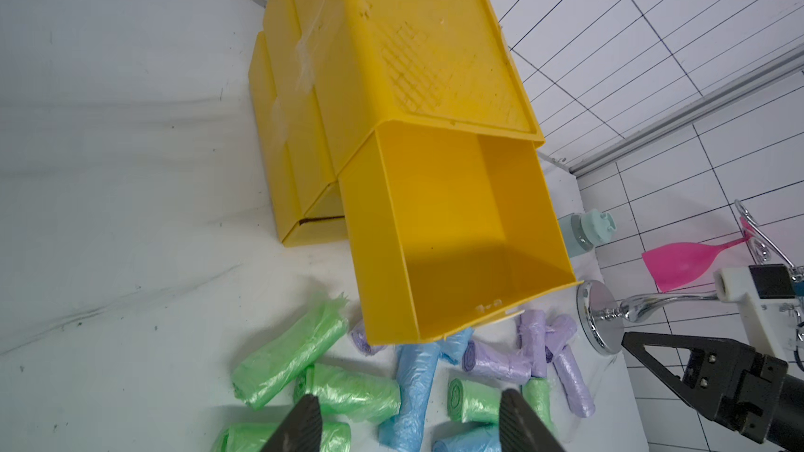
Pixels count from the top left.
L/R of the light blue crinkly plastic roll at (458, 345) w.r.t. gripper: Right
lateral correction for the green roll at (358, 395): Left: 1.7 in
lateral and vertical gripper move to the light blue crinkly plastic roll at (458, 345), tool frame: Right: 2.8 in / down: 8.7 in
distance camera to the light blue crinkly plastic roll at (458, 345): 15.7 in
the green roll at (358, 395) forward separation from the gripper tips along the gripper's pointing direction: 5.5 in
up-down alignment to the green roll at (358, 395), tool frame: Down: 7.5 in
